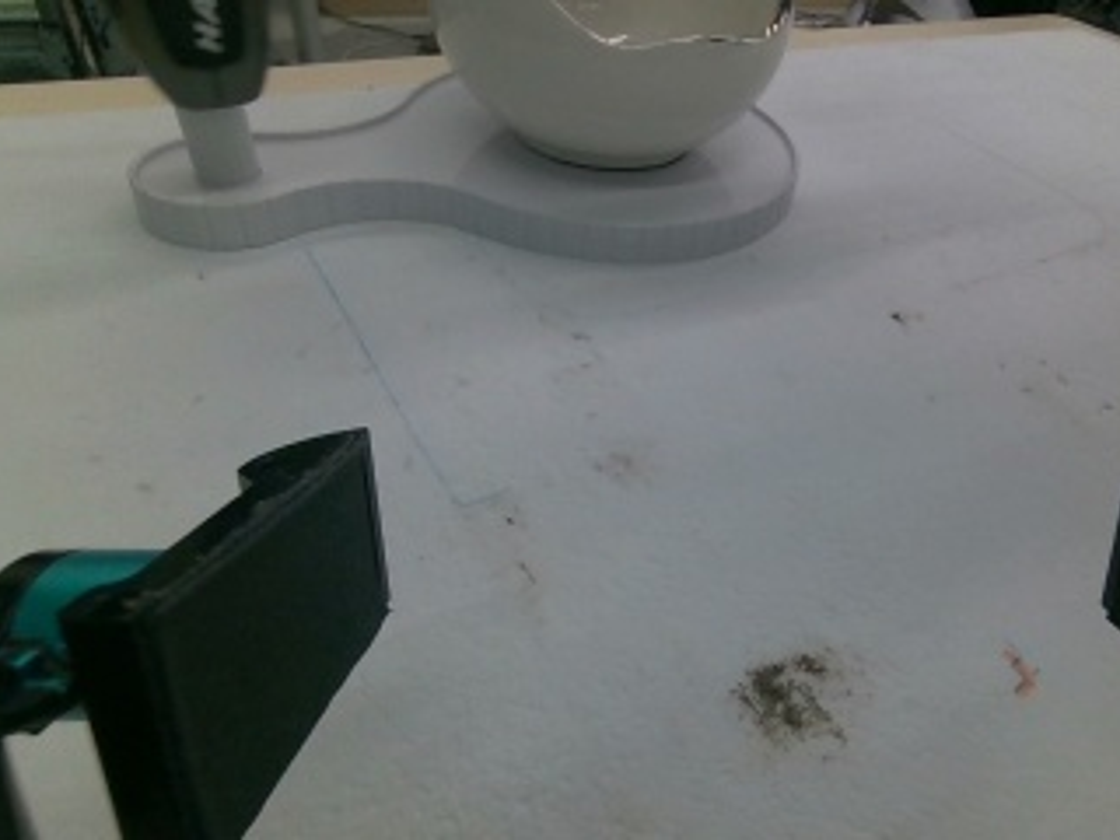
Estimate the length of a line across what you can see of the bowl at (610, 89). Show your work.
Physical size: about 10.8 cm
Opposite edges: (467, 84), (764, 84)
Size in pixels = 764 - 467 = 297 px
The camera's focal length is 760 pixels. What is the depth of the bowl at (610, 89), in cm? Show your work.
Distance from the camera = focal length * physical size / size in pixels = 760 * 10.8 / 297 = 27.6 cm
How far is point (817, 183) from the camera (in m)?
0.36
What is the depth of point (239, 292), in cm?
23.7
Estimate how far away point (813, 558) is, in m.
0.19
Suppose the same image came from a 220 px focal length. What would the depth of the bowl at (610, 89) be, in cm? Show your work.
Distance from the camera = focal length * physical size / size in pixels = 220 * 10.8 / 297 = 8.0 cm
